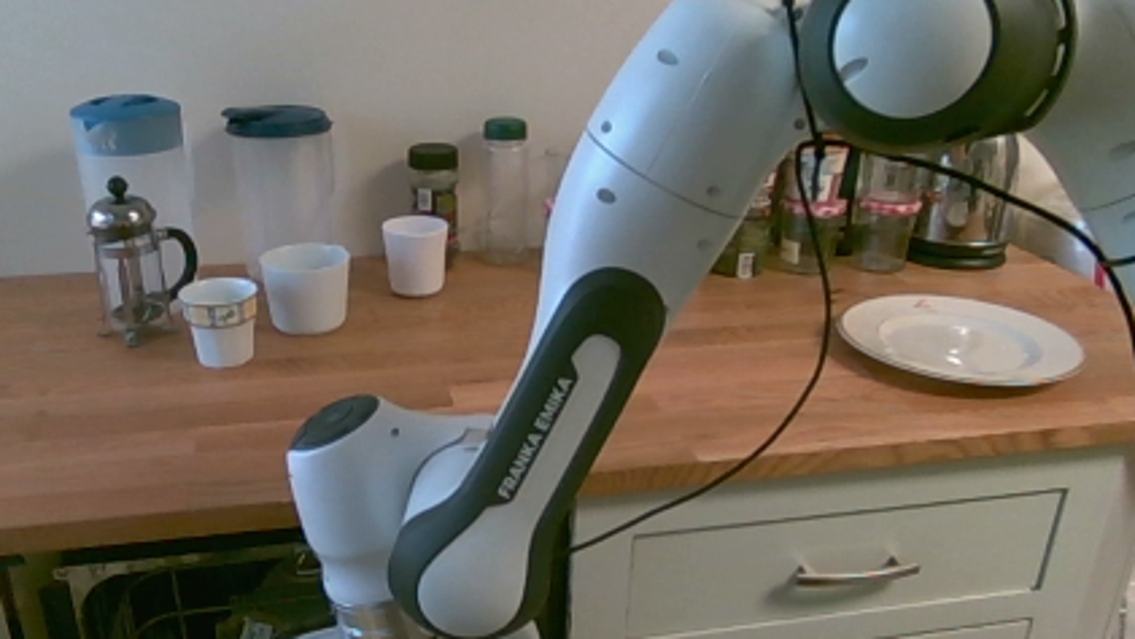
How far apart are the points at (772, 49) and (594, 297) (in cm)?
16.3
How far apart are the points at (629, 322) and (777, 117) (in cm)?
13.9
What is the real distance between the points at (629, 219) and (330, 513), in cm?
28.5
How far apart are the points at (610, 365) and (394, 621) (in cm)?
27.1
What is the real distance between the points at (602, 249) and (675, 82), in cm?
9.9
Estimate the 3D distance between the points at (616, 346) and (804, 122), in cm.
16.2
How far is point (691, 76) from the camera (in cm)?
58.8
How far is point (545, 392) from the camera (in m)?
0.619
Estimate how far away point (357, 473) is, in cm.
72.4
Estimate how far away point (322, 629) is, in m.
0.813
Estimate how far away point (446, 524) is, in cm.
64.6
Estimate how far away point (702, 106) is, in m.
0.589
